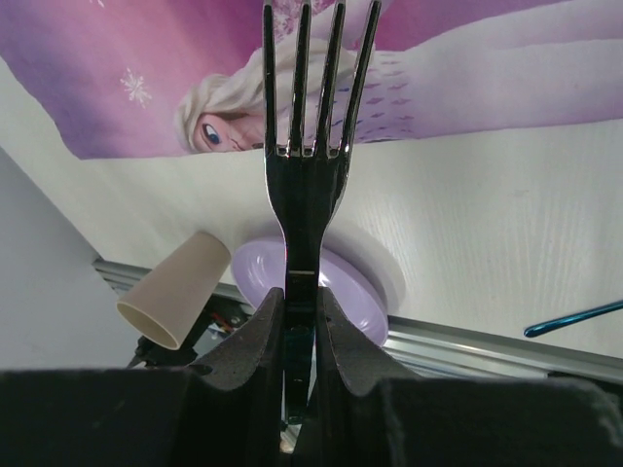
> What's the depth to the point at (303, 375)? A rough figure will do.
Approximately 0.14 m.
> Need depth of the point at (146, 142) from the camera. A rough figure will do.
Approximately 0.40 m.
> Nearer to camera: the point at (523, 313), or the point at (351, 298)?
The point at (523, 313).
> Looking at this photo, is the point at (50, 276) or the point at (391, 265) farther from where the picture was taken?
The point at (50, 276).
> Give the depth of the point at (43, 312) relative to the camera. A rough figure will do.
Approximately 0.73 m.
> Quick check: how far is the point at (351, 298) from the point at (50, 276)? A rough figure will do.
Approximately 0.63 m.
